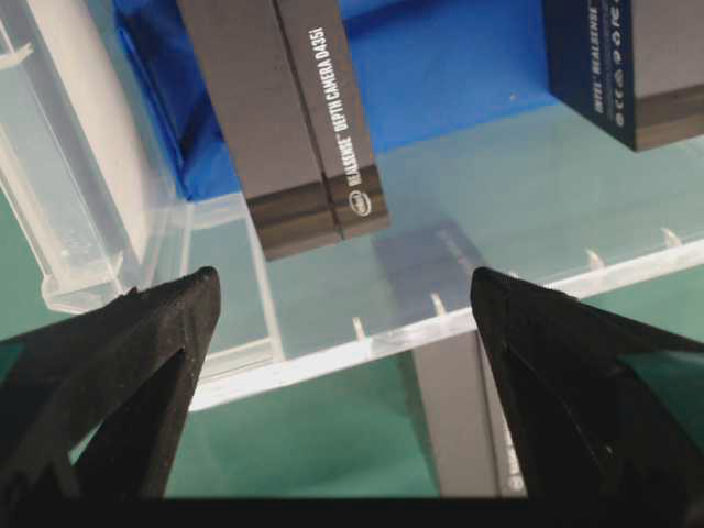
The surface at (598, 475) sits twelve centimetres from the camera.
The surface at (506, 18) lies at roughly thirty-four centimetres from the camera.
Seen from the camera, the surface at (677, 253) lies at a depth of twenty-six centimetres.
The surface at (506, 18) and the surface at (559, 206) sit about ten centimetres from each other.
